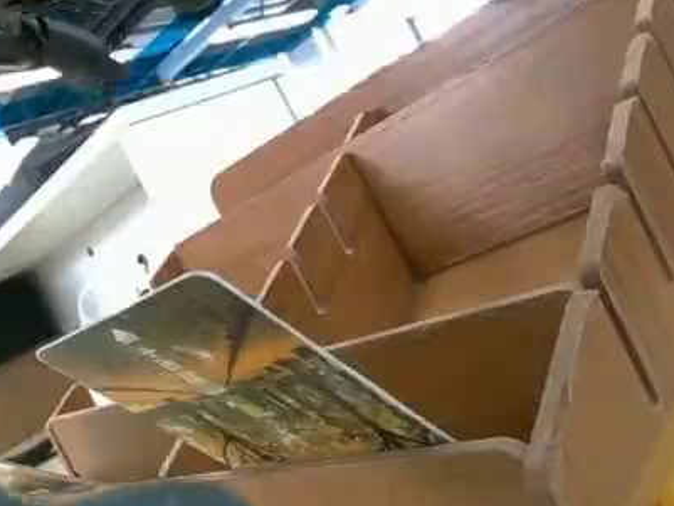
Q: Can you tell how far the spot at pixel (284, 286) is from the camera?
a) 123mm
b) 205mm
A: b) 205mm
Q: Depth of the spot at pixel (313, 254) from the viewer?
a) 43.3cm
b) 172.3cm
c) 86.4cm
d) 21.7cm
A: d) 21.7cm
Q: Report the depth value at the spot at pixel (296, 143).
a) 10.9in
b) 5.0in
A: a) 10.9in
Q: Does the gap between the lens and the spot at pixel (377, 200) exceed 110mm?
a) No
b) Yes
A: b) Yes
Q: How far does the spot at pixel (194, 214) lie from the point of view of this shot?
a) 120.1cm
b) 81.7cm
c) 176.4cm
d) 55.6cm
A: d) 55.6cm
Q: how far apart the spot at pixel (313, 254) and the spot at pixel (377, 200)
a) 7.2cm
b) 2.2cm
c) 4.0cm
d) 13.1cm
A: c) 4.0cm
